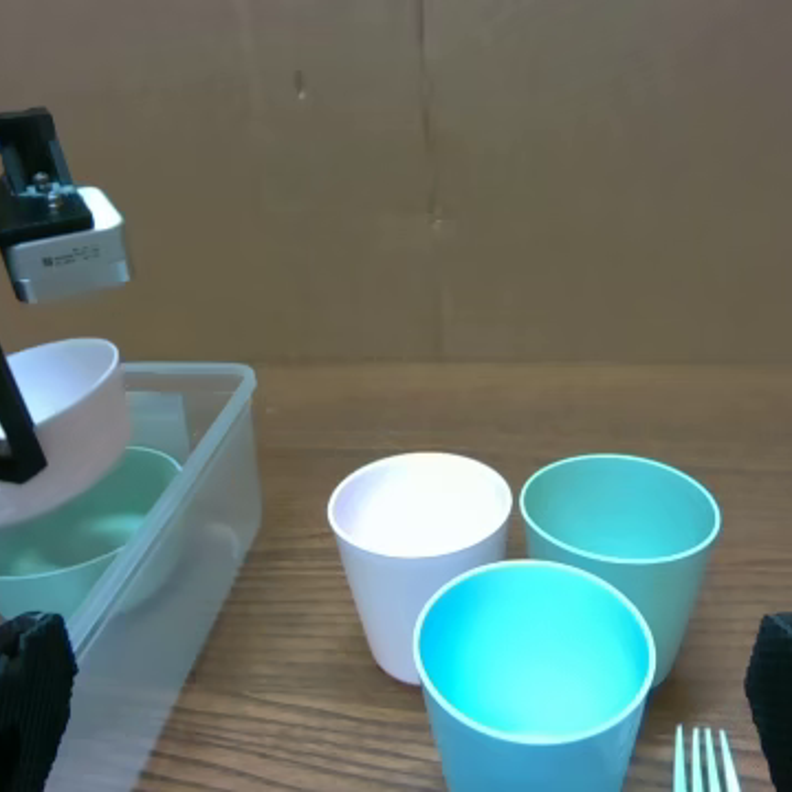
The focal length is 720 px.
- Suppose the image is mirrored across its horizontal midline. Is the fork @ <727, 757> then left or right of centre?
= right
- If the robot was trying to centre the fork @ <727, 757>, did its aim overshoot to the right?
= no
